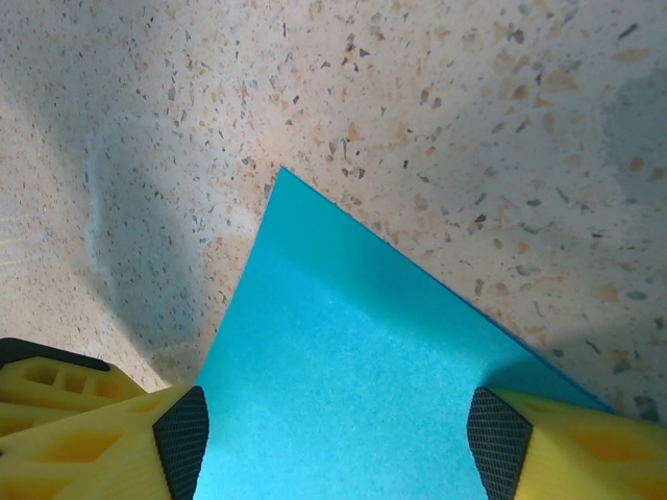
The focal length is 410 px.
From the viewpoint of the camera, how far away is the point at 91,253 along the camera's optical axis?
0.693 ft

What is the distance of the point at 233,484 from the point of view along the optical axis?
0.531 feet

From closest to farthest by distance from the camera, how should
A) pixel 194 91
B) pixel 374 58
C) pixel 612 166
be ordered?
pixel 612 166 < pixel 374 58 < pixel 194 91

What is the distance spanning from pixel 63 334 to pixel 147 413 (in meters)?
0.245

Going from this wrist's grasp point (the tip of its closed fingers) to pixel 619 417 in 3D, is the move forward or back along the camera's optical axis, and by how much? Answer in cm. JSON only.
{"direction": "back", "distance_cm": 2.1}

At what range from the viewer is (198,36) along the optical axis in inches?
4.89

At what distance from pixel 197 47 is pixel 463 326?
11.3 cm

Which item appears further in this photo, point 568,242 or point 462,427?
point 462,427

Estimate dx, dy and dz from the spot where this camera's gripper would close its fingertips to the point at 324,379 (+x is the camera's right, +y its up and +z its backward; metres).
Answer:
(-0.004, -0.002, -0.026)

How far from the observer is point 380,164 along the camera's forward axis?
9.5 cm

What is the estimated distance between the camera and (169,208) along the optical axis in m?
0.155

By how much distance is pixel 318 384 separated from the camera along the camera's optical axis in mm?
121

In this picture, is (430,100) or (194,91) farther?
(194,91)

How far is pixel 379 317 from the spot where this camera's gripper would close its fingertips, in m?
0.023

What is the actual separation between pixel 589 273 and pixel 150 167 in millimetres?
149

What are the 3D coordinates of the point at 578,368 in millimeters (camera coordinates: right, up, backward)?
(47, -22, -78)

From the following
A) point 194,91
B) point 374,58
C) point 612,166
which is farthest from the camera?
point 194,91

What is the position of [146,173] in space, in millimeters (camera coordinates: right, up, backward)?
(-74, 32, -160)

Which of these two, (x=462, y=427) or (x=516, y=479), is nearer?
(x=516, y=479)

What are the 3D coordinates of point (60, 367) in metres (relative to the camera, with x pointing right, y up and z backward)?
(-0.104, -0.043, -0.153)

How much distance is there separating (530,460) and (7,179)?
336 millimetres

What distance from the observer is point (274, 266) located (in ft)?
0.407

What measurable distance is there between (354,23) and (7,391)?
0.155 m

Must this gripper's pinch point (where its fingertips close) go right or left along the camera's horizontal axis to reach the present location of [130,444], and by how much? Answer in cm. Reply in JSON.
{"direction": "left", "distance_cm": 3.4}

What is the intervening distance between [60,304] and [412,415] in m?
0.252

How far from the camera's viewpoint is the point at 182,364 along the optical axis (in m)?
0.175

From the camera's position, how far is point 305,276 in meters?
0.117
